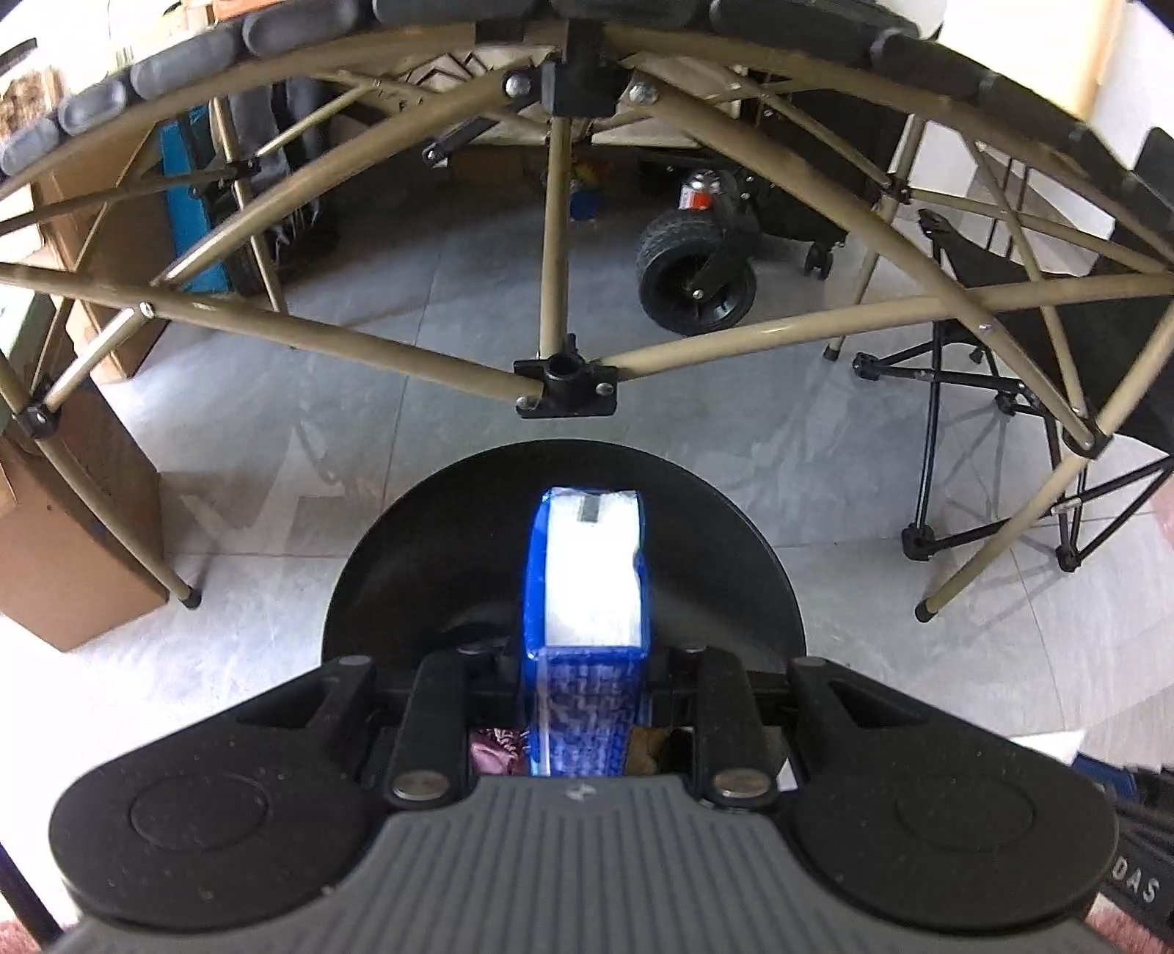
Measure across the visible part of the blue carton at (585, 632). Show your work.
Actual size: about 2.3 cm
Opposite edges: (522, 632), (649, 632)
Size in the image = 649 - 522 = 127 px
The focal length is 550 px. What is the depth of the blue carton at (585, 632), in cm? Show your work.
Depth = focal length * actual size / size in the image = 550 * 2.3 / 127 = 10.0 cm
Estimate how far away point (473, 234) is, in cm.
91.3
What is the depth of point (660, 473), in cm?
28.3
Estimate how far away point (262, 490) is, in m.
0.579
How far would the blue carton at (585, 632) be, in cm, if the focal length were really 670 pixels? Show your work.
Depth = focal length * actual size / size in the image = 670 * 2.3 / 127 = 12.1 cm
